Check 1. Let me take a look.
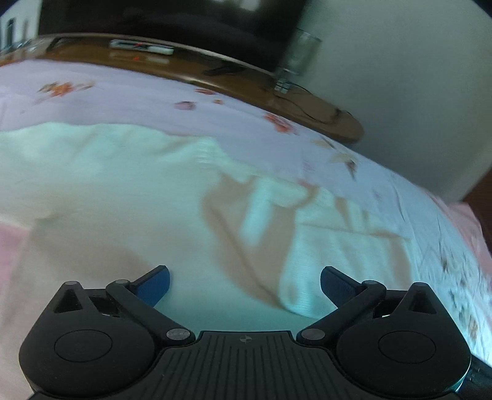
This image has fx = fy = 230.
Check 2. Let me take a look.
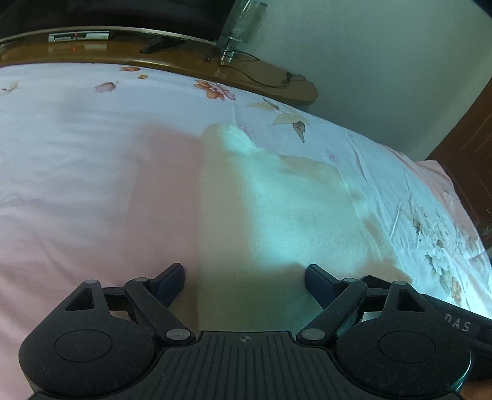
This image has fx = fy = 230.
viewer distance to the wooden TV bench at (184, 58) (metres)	0.599
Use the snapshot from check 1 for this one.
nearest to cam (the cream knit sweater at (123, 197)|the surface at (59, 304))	surface at (59, 304)
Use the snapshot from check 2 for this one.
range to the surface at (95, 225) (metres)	0.139
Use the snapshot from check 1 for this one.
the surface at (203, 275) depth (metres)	0.159
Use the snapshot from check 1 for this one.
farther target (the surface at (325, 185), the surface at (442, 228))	surface at (442, 228)
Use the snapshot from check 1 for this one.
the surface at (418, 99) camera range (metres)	0.861
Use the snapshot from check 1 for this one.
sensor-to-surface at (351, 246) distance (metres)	0.243
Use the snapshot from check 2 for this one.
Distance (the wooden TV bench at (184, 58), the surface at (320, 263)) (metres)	0.735
